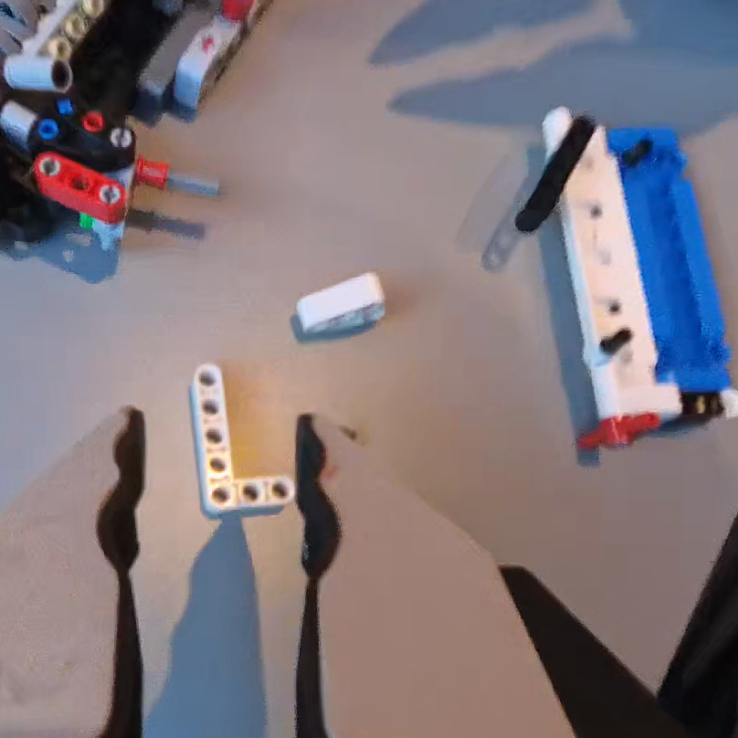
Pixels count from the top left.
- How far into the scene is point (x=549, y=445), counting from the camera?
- approximately 23.2 centimeters
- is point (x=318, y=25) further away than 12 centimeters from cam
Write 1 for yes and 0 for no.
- 1
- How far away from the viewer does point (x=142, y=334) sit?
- approximately 20.1 centimeters
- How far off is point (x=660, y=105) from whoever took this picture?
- approximately 29.4 centimeters
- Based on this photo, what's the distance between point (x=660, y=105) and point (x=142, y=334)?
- approximately 19.8 centimeters
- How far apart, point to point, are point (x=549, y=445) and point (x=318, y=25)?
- approximately 15.2 centimeters
